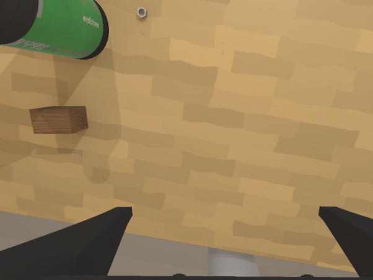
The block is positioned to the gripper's left.
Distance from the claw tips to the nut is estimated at 0.242 metres.
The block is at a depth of 0.254 metres.
